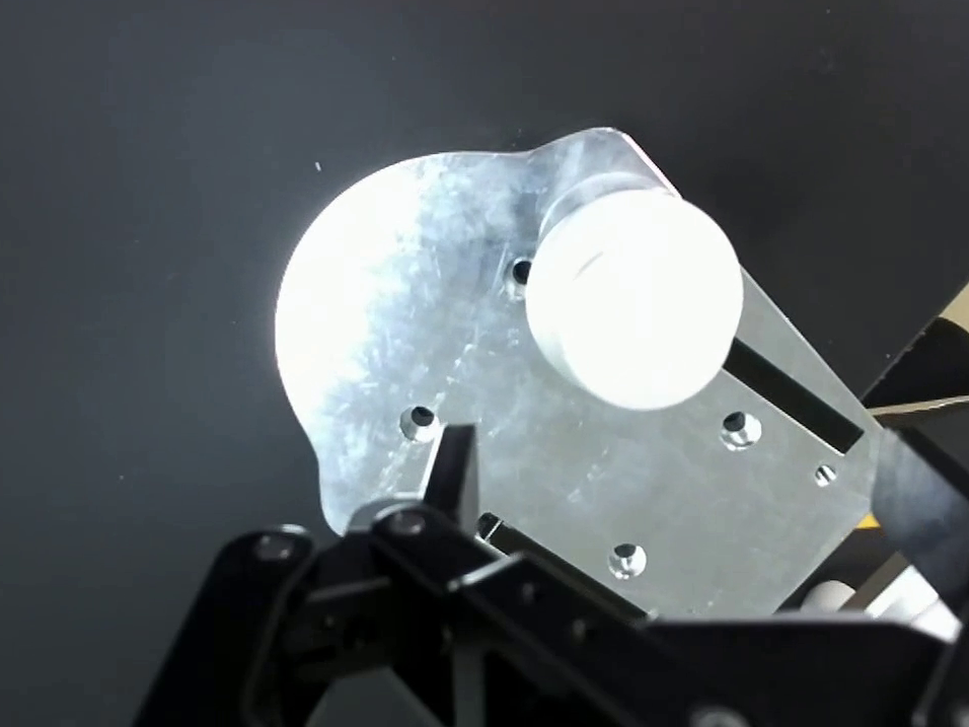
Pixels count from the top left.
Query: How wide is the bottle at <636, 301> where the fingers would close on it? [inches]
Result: 2.1 in
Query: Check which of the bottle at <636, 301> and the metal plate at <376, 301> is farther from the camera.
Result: the metal plate
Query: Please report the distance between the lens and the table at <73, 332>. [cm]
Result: 29.8 cm
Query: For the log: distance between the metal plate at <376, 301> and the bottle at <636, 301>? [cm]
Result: 13.1 cm
